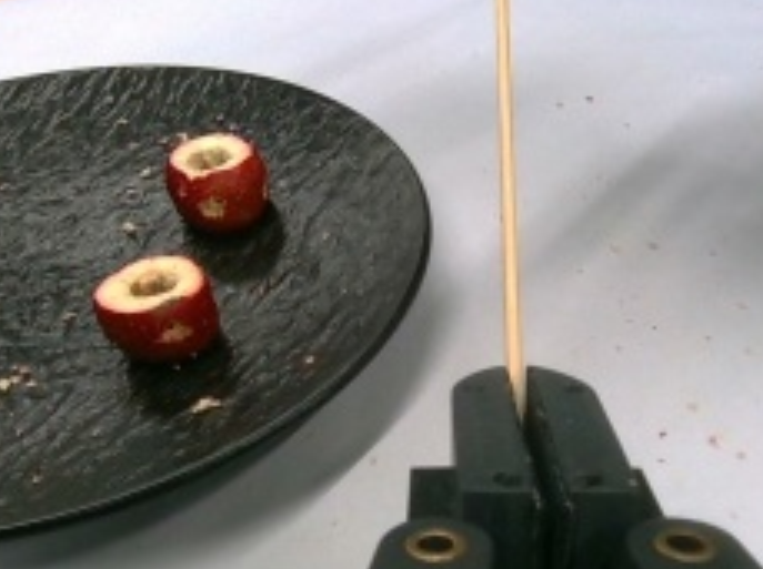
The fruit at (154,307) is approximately 2.8 centimeters in width.
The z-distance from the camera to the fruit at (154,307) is 17.2 centimeters.
